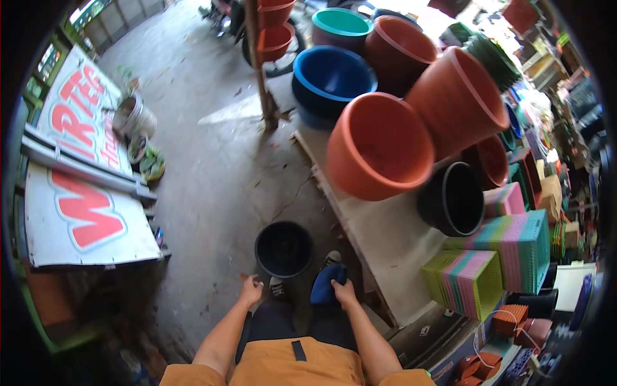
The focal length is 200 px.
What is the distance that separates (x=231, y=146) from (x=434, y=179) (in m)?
1.239

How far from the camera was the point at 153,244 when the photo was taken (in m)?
0.959

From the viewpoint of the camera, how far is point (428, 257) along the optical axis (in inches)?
32.68

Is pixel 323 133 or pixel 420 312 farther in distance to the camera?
pixel 420 312

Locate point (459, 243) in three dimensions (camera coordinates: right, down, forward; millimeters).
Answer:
(698, 225, 712)

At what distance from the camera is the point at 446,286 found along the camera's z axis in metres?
0.628

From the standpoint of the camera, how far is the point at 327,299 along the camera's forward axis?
1.979ft

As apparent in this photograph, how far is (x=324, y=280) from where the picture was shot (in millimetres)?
610

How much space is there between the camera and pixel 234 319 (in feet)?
1.376

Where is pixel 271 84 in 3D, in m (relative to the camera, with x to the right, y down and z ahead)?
(-0.197, -0.576, 0.899)

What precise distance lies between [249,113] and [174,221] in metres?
0.990

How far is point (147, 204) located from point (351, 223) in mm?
1360

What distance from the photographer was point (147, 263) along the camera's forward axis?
912 millimetres

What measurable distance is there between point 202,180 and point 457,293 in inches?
62.80

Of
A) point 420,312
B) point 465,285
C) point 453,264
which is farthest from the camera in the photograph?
point 420,312

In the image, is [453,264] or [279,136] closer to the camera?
[453,264]

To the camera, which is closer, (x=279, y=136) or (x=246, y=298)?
(x=246, y=298)

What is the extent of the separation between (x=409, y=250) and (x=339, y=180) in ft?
1.716

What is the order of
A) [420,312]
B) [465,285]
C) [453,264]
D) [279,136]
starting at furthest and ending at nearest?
1. [279,136]
2. [420,312]
3. [453,264]
4. [465,285]

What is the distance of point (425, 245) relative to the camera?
2.778ft

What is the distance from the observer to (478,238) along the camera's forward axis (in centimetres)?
60.9

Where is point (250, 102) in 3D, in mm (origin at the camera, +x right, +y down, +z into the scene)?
(-469, -725, 1383)

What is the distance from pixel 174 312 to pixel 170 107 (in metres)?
1.680
